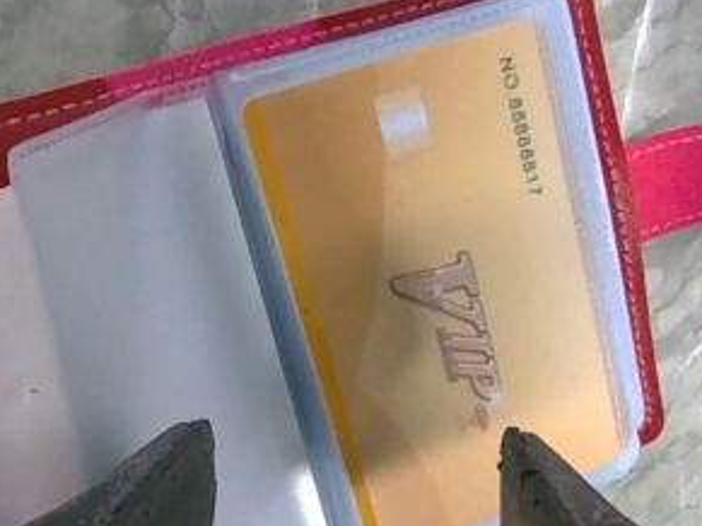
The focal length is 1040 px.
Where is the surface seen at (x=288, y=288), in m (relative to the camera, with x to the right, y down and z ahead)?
(-0.010, 0.004, 0.170)

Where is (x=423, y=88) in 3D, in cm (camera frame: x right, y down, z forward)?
(1.2, -2.9, 17.4)

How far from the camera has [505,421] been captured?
18.8 centimetres

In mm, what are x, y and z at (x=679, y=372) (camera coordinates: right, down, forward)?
(75, 25, 234)

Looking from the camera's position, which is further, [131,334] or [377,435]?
[377,435]

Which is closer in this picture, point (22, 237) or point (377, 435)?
point (22, 237)

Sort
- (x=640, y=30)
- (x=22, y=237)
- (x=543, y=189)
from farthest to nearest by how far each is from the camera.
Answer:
(x=640, y=30)
(x=543, y=189)
(x=22, y=237)

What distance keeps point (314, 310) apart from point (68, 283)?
0.043m

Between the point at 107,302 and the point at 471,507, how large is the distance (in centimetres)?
7.9

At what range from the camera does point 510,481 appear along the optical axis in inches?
5.01

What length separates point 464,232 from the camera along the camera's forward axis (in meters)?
0.180

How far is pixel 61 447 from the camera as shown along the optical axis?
0.464ft

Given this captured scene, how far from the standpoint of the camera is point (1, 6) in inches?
6.41

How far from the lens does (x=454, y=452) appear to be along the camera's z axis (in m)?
0.186

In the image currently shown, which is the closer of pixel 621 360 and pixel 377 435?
pixel 377 435

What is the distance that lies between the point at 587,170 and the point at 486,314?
0.036 m

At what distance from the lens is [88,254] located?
14.8cm

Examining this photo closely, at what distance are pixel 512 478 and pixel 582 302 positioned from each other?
0.234 feet

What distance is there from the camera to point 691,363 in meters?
0.236

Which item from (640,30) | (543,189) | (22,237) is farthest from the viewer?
(640,30)

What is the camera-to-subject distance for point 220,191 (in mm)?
169

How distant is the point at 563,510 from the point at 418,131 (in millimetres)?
85
